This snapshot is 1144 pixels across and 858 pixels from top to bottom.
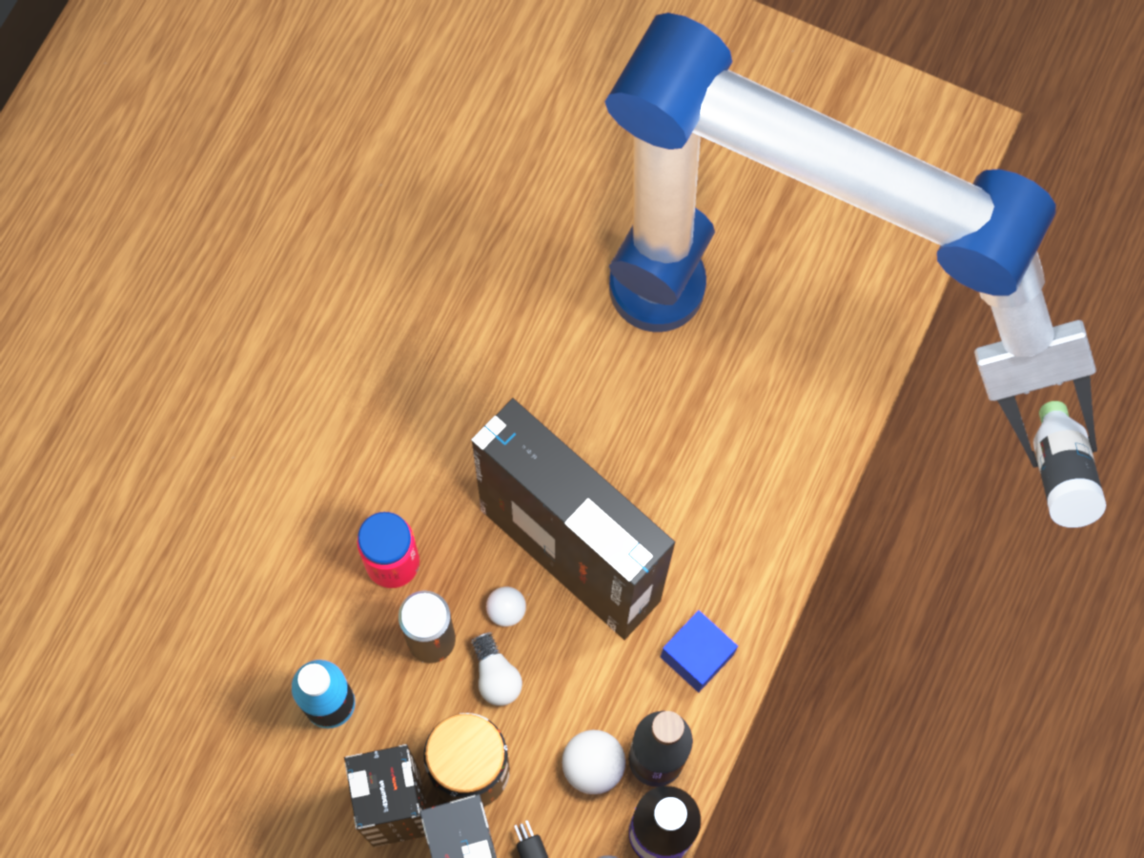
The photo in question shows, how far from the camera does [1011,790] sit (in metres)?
2.849

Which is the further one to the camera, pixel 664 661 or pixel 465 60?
pixel 465 60

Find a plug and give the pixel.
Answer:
(530, 845)

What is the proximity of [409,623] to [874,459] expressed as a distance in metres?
1.129

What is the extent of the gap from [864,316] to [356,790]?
2.645 feet

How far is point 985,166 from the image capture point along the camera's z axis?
92.71 inches

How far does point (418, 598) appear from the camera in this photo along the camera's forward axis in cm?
206.2

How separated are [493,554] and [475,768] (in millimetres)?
289

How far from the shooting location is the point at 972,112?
2375mm

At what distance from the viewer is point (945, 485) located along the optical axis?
2.978 m

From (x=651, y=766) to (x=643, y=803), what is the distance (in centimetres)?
3.9

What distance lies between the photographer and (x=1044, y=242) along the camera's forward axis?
10.146ft

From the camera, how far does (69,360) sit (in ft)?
7.463

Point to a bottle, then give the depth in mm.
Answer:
(660, 748), 1971 mm

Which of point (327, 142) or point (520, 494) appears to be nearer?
point (520, 494)

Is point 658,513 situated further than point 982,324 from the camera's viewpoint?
No

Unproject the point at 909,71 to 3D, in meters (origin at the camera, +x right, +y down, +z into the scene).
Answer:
(0.402, -0.426, 2.390)

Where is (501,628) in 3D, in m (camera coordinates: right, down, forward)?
(-0.076, 0.218, 2.190)

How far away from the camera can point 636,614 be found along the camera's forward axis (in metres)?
2.099
